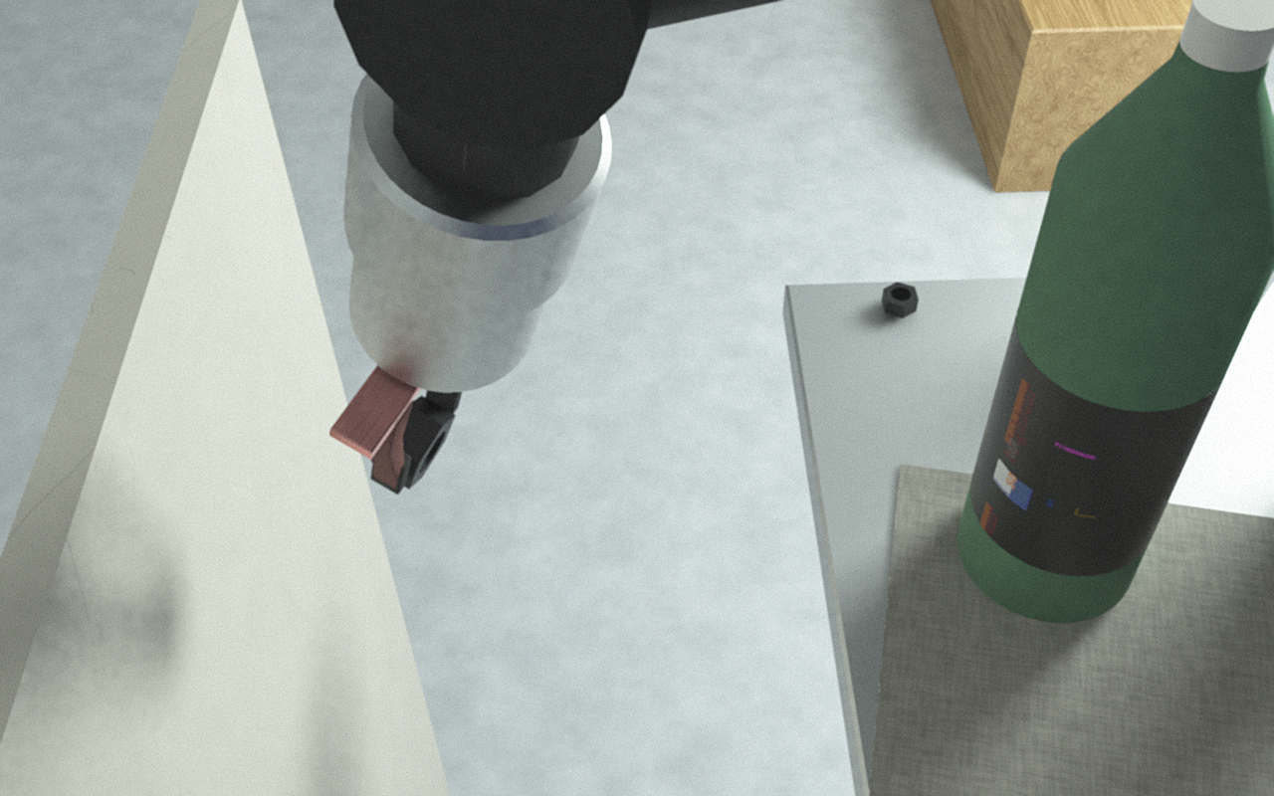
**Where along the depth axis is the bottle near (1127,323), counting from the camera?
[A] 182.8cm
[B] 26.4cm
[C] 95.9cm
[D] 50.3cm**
[D]

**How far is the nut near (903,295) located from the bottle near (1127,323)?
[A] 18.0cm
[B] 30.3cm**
[B]

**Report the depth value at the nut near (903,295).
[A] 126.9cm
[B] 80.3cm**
[B]

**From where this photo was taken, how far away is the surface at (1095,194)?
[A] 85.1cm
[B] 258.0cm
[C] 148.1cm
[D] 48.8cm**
[D]

